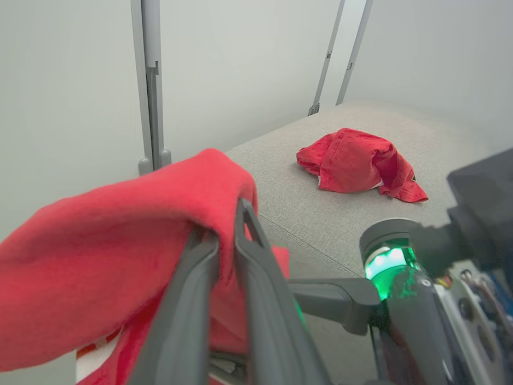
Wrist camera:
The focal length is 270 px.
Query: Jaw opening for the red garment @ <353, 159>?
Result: 10.1 cm
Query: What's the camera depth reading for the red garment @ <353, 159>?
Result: 43.8 cm
